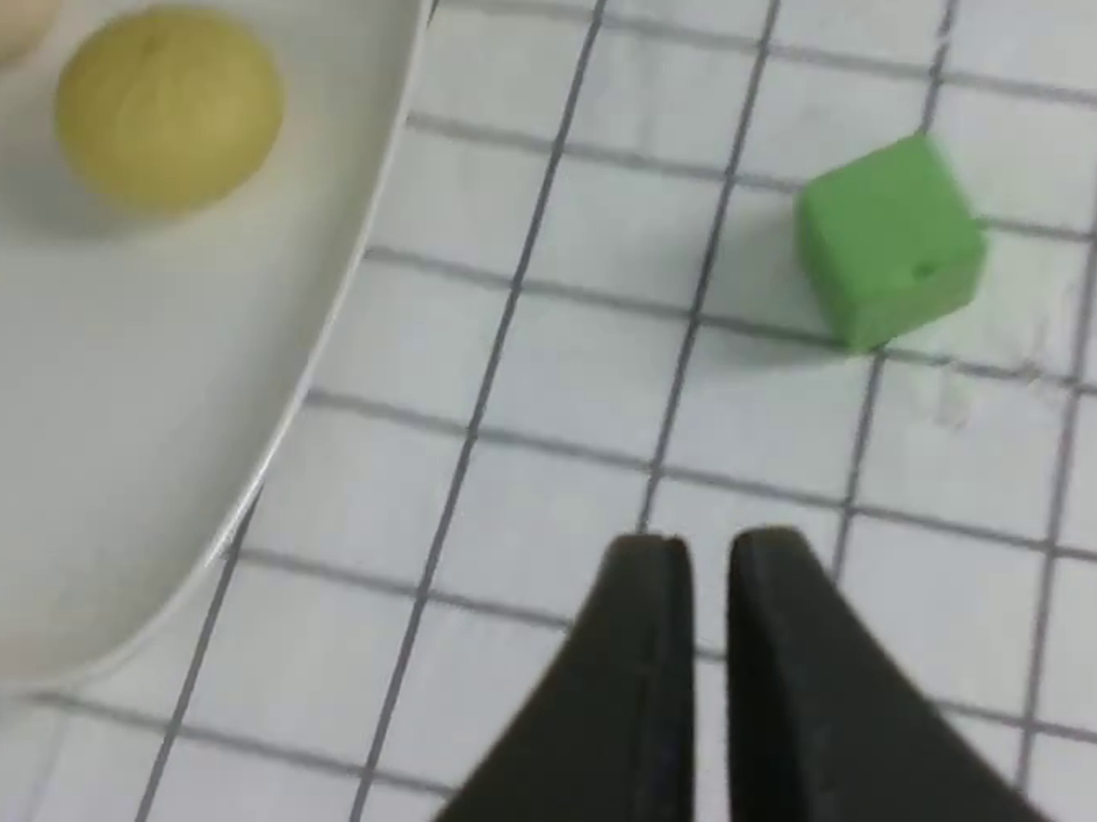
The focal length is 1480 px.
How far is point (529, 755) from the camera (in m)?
0.07
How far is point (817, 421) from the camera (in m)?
0.35
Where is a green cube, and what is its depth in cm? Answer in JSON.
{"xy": [886, 239], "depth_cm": 33.4}
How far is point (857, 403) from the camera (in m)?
0.36
